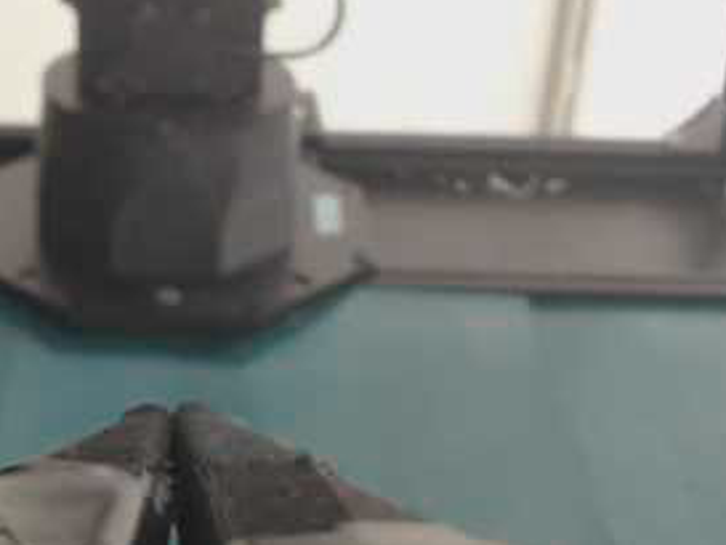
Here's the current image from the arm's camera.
Estimate how far from the lens the point at (232, 349) is. Measure in metres. Digits only. Answer: 0.747
Estimate how far from the lens the point at (469, 54) is. Measure in metres. Digits only. Answer: 1.455
Estimate how far from the lens the point at (541, 309) is. Measure in metres. Digits only. Answer: 0.811
Estimate how far from the lens the point at (714, 285) is. Measure in metres. Digits only. Answer: 0.833
Estimate how far from the lens the point at (575, 75) is. Measure in metres. Digits only. Answer: 1.456
